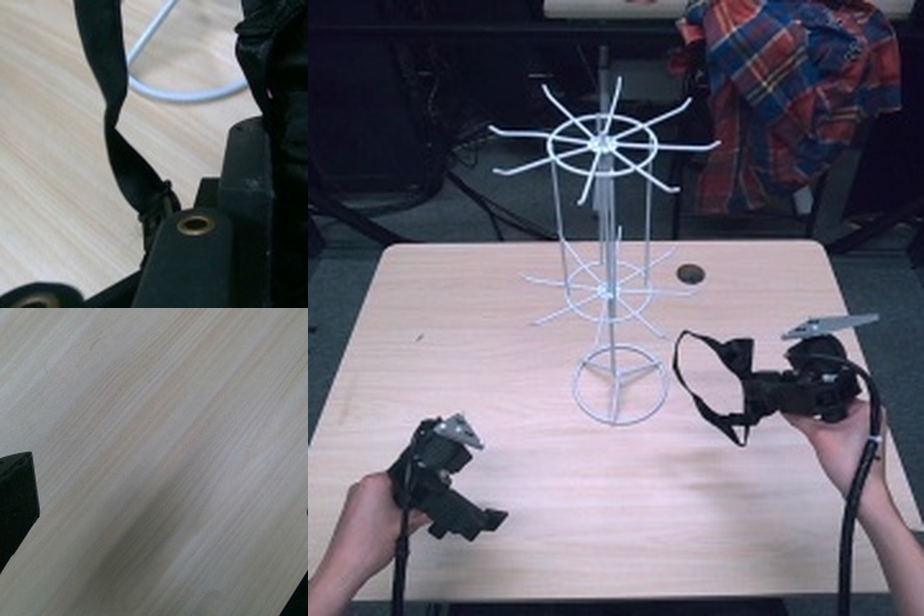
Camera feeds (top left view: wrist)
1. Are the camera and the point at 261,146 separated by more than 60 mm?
yes
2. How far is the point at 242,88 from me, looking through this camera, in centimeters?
26.5 cm
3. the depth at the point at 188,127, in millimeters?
269 mm
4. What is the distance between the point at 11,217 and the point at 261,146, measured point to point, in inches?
9.0 in
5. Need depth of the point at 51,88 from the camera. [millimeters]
321 mm
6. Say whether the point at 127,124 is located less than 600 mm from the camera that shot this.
yes
